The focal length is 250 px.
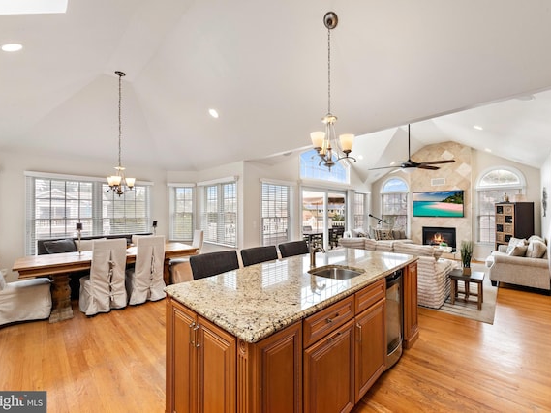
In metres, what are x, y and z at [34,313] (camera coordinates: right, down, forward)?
(-3.17, 1.42, 3.54)

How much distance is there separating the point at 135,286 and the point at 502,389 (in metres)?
4.62

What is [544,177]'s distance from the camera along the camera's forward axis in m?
5.29

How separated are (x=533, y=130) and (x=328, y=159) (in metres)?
3.82

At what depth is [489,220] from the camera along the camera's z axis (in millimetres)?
7128

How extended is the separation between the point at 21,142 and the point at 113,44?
3020 millimetres

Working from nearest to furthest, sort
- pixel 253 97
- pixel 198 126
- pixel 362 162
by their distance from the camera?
pixel 253 97, pixel 198 126, pixel 362 162

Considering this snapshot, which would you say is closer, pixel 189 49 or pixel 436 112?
pixel 436 112

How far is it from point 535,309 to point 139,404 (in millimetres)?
5040

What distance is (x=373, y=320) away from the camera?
6.36ft

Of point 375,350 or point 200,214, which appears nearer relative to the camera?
point 375,350

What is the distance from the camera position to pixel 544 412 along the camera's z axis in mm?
1748

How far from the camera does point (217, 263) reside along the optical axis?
2.37 metres

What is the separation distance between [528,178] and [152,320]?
9.12 m

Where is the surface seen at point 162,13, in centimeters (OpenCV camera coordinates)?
(-125, -216, 291)

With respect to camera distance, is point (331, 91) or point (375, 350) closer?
point (375, 350)

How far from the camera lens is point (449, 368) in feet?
7.47

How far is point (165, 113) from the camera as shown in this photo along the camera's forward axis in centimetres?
502

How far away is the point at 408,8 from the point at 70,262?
485cm

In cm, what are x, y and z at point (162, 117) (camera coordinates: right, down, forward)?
(-223, -177, 518)

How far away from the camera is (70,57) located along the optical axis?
3.19 meters

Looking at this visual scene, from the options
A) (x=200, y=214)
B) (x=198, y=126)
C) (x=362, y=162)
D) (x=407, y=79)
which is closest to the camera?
(x=407, y=79)

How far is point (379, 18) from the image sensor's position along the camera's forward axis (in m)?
2.25
